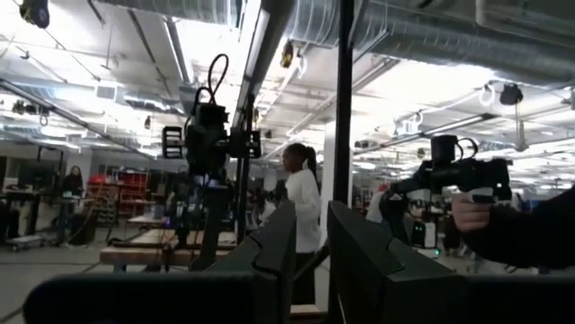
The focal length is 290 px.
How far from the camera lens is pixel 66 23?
10.201 ft

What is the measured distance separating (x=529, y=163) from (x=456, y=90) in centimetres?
245.6

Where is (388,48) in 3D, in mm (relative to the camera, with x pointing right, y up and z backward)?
(917, 1073, -2681)

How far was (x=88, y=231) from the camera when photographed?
4.633m

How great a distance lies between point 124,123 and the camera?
5.019 meters

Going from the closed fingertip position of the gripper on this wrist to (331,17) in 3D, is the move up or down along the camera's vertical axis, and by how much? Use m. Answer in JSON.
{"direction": "up", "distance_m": 1.234}

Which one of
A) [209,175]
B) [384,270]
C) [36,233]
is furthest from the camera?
[36,233]

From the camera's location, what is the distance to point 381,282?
6.0 centimetres

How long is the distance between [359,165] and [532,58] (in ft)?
10.097

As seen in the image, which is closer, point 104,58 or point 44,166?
point 104,58

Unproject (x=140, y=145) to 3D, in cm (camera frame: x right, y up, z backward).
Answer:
(-264.0, 33.2, -513.1)

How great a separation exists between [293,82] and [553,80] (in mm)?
3028

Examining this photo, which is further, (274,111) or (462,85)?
(274,111)

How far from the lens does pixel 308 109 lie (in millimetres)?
5058

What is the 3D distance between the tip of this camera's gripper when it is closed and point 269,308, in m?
0.074

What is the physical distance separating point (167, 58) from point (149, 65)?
33.2 centimetres

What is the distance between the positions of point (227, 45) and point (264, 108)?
1.775 metres

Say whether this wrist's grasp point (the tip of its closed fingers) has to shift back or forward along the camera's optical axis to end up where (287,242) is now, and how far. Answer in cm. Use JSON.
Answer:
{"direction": "back", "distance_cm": 3.7}

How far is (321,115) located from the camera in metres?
5.110

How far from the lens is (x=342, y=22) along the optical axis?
35.55 inches

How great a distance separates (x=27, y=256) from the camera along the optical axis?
3786 millimetres

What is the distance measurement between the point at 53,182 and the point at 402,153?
6.062 meters

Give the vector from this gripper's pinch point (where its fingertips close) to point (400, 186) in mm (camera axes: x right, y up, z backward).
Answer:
(332, -51, -788)

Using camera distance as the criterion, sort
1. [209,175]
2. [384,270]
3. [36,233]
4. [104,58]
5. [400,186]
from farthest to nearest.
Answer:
[36,233] → [104,58] → [400,186] → [209,175] → [384,270]

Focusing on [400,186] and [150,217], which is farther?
[150,217]

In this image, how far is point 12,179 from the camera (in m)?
4.306

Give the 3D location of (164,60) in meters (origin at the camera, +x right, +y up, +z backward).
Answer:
(-1.644, 1.361, -3.814)
